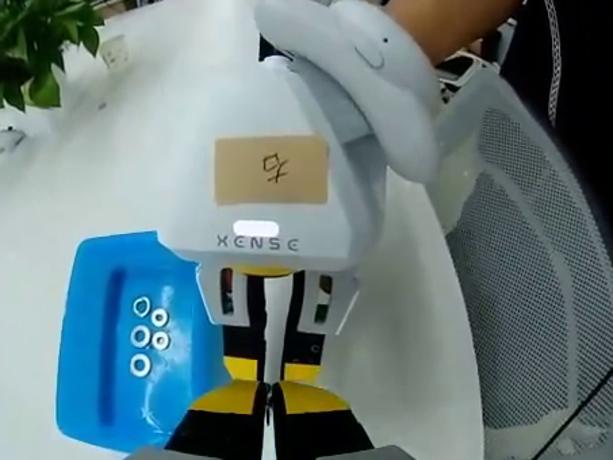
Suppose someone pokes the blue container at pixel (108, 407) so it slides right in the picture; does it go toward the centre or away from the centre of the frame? Toward the centre.
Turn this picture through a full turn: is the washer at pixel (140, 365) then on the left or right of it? Left.
